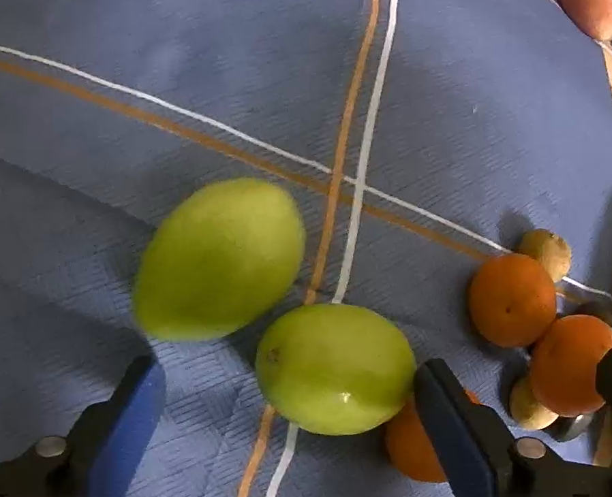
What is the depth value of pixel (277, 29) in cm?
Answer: 15.6 cm
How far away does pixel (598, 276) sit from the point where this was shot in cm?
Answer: 19.7 cm
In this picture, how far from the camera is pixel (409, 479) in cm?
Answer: 14.2 cm
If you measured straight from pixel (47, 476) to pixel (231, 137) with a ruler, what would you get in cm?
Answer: 11.9 cm
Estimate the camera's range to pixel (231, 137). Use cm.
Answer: 14.2 cm
